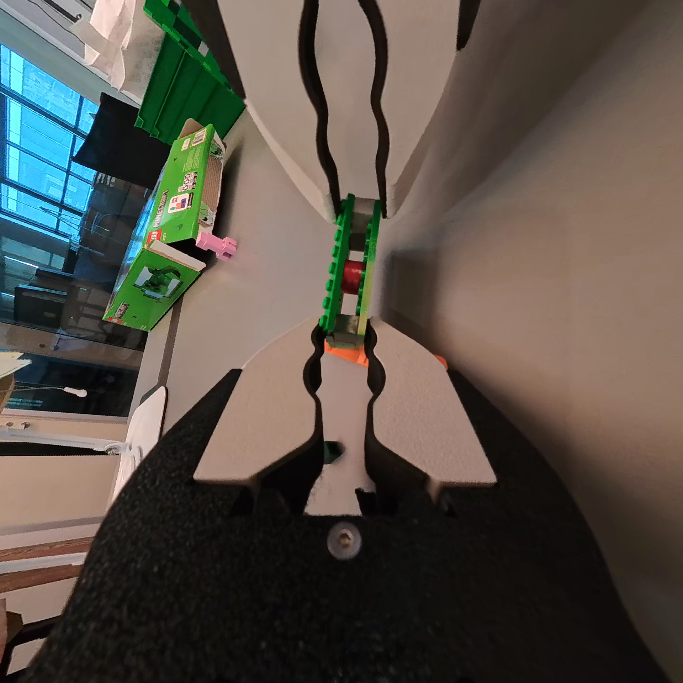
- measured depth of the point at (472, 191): 13.5 centimetres
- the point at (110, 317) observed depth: 52.3 centimetres
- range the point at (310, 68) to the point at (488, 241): 9.3 centimetres
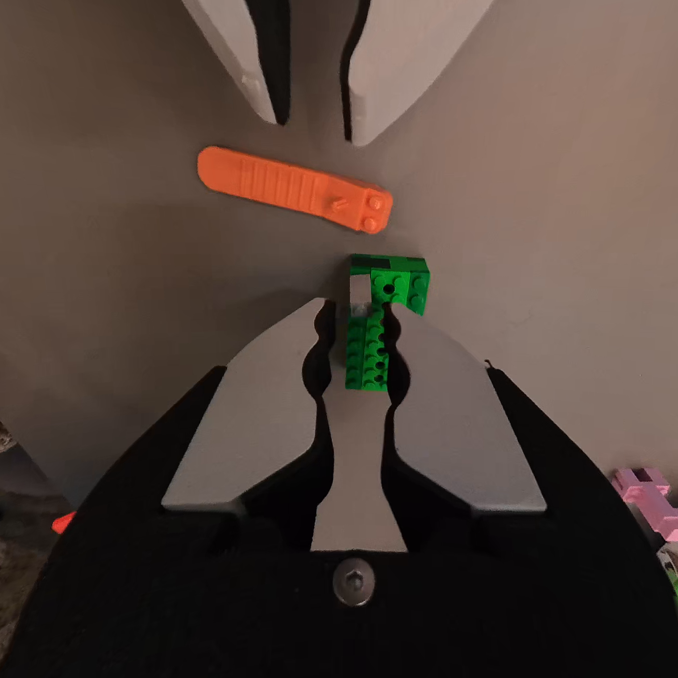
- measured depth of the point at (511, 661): 4.2 centimetres
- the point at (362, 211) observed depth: 13.5 centimetres
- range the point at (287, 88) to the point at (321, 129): 5.2 centimetres
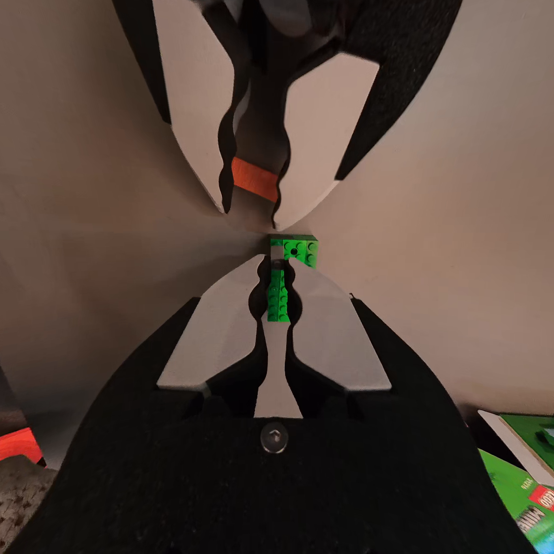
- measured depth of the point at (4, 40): 12.0 centimetres
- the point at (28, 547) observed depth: 3.9 centimetres
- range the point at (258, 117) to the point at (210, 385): 14.7 centimetres
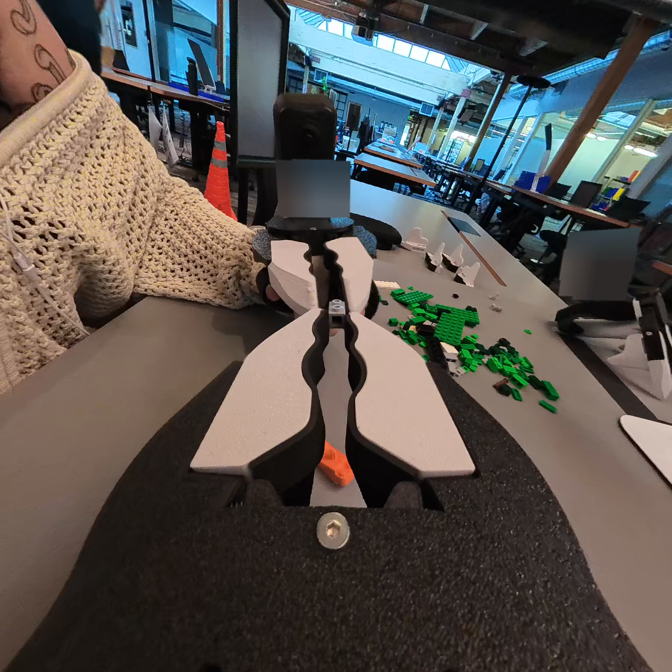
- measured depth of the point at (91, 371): 21.4 centimetres
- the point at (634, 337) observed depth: 40.6 centimetres
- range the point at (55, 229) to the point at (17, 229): 2.0 centimetres
